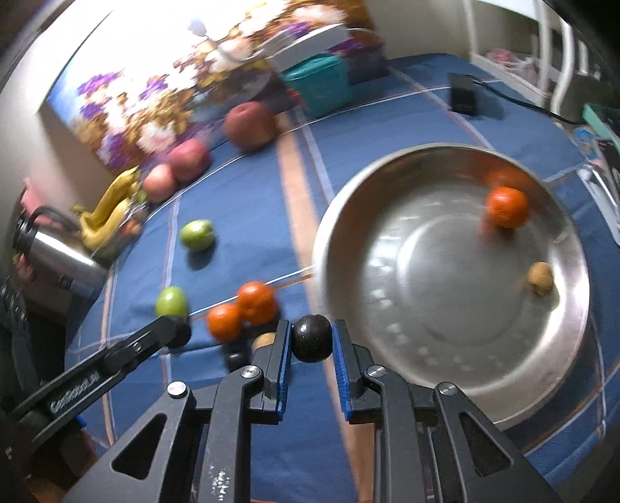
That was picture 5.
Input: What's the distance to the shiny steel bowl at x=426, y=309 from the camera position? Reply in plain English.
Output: I'd say 15.8 cm.
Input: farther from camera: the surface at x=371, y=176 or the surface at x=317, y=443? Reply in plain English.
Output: the surface at x=371, y=176
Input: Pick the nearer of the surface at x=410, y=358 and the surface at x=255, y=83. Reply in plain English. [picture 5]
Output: Closer: the surface at x=410, y=358
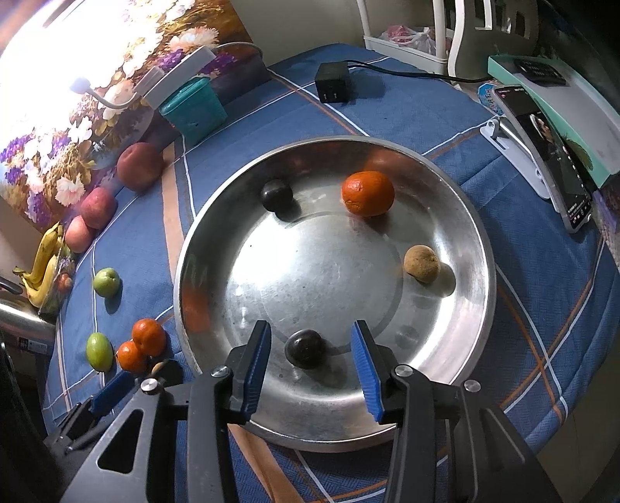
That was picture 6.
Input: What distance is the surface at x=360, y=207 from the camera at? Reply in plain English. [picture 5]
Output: 18.8 cm or so.
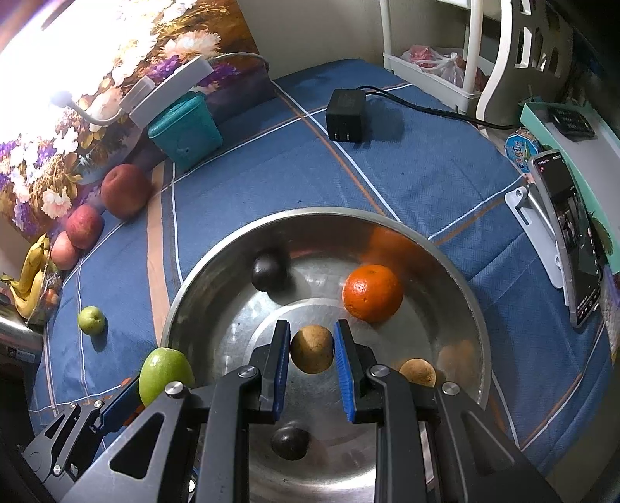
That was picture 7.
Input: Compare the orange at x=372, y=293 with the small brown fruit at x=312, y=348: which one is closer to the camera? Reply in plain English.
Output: I'd say the small brown fruit.
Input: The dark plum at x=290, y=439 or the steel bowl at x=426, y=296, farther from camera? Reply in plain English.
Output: It's the steel bowl.
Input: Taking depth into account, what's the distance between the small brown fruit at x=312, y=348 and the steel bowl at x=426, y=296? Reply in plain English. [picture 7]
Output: 9.2 cm
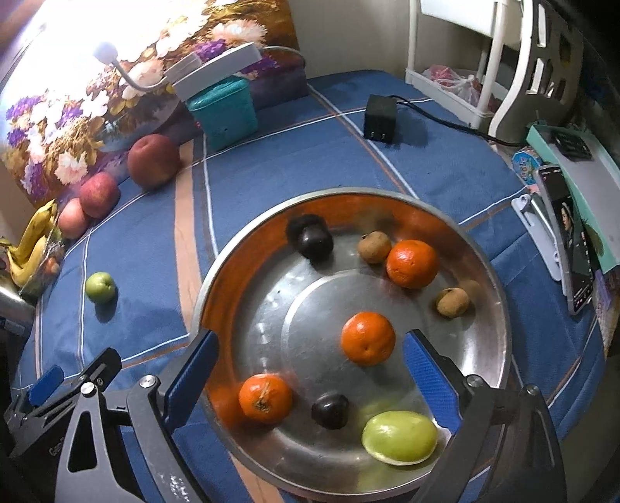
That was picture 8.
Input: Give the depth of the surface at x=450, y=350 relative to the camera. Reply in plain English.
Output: About 15.0 cm.
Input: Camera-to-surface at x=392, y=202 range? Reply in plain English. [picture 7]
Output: That's 19.3 cm.
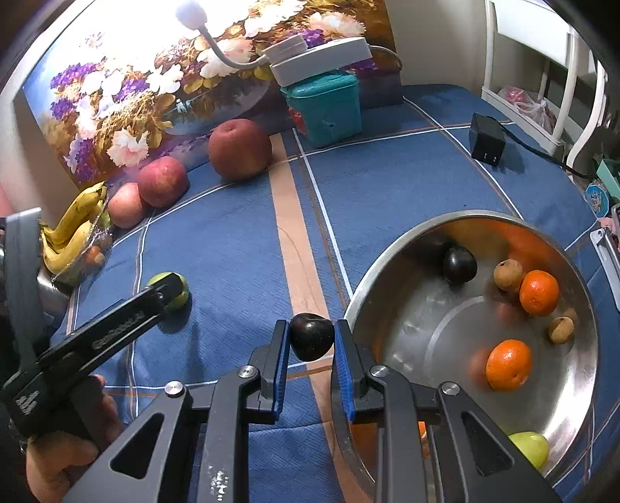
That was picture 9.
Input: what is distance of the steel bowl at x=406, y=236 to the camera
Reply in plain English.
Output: Roughly 15.1 cm.
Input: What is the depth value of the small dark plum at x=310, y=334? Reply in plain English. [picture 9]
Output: It's 11.0 cm away.
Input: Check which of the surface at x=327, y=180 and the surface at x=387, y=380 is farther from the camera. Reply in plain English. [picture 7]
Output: That would be the surface at x=327, y=180.
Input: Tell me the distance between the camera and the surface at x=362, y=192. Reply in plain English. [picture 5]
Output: Maybe 18.7 cm.
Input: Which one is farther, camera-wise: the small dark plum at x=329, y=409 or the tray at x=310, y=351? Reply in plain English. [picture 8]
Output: The tray, by depth.
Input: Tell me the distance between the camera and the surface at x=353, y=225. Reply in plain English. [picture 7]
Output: Roughly 16.1 cm from the viewpoint.
